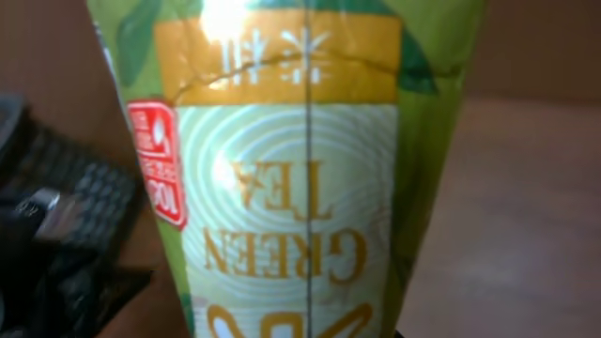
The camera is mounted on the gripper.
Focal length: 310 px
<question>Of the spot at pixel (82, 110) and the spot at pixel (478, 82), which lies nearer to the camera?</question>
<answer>the spot at pixel (478, 82)</answer>
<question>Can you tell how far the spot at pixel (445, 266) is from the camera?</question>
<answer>0.384 m</answer>
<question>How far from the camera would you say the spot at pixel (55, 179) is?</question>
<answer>0.512 m</answer>
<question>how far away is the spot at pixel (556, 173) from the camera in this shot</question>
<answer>0.375 m</answer>
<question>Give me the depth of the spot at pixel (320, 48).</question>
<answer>0.045 m</answer>
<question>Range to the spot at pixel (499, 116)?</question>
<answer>0.430 m</answer>
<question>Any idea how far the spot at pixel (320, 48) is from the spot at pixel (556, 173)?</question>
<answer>0.459 m</answer>
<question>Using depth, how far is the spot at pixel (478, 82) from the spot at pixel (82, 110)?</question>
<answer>0.945 m</answer>
